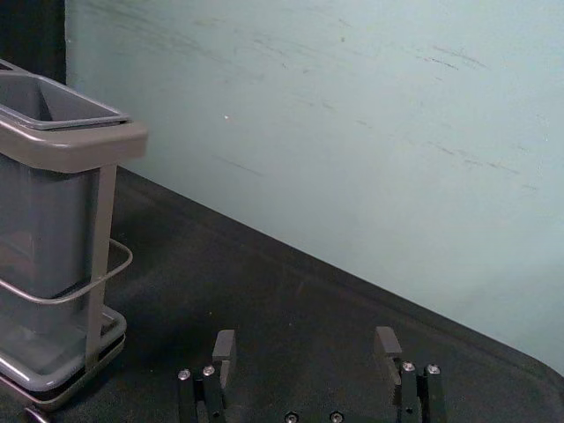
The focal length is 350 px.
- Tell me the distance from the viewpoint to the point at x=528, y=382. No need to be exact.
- about 35 centimeters
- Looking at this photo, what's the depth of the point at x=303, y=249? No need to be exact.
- about 78 centimeters
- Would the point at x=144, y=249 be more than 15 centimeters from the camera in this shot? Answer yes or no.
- yes
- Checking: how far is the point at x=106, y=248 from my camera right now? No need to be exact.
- about 18 centimeters
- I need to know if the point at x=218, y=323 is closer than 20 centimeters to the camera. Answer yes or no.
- no
